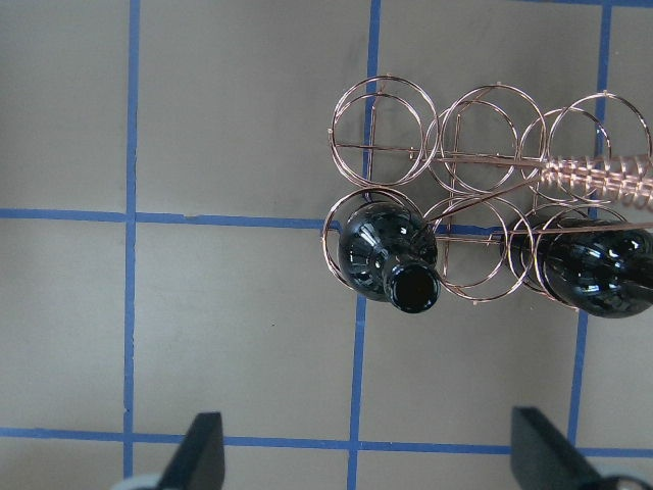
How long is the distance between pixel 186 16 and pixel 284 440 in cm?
45.3

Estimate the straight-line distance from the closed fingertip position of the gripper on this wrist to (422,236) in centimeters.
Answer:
18.8

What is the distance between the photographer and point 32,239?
1.625ft

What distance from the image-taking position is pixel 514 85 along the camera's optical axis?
48.4 cm

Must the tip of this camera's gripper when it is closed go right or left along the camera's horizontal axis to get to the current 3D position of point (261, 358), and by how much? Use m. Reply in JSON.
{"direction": "left", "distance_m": 0.083}

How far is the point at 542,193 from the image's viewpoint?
485mm

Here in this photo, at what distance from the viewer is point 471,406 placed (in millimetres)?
513

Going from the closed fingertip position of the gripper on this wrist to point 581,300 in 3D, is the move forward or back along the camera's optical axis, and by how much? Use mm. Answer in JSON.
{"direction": "forward", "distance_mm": 193}

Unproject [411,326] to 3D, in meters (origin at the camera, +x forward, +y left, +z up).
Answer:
(0.505, -0.088, -0.086)

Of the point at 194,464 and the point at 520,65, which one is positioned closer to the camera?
the point at 194,464

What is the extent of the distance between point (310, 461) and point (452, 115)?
39.8 centimetres

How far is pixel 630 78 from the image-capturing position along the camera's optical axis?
484 millimetres

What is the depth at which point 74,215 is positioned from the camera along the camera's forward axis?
19.40 inches

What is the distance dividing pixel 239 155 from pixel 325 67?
4.93 inches

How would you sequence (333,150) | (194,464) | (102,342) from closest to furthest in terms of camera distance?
(194,464), (333,150), (102,342)

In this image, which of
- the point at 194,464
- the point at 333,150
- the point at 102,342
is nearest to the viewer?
the point at 194,464

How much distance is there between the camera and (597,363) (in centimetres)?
51.0

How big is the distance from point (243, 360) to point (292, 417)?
0.265 feet

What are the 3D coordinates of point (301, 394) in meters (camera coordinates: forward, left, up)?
(0.510, 0.029, -0.161)

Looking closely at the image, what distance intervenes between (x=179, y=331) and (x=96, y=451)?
16.4 cm

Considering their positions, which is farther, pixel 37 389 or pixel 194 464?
pixel 37 389

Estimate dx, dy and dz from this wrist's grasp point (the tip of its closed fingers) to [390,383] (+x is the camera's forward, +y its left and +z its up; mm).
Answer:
(350, -54, -91)

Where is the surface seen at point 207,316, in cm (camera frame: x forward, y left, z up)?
(50.3, 12.8, -7.6)

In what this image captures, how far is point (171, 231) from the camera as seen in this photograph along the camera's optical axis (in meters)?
0.49

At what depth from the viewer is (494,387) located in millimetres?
511

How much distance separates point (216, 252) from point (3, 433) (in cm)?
30.9

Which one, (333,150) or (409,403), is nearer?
(333,150)
